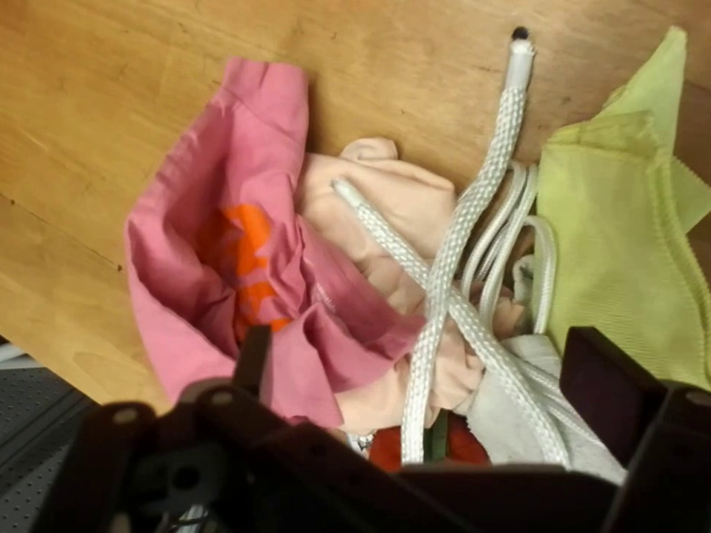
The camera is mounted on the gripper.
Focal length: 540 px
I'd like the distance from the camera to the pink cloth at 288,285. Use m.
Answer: Somewhere near 0.351 metres.
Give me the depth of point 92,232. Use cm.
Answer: Maybe 48.5 centimetres.
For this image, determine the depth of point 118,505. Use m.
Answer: It's about 0.082 metres away.
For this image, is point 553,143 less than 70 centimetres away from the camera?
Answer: Yes.
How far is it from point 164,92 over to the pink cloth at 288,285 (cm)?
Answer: That's roughly 20.3 centimetres.
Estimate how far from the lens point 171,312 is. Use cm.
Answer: That's 32.1 centimetres.
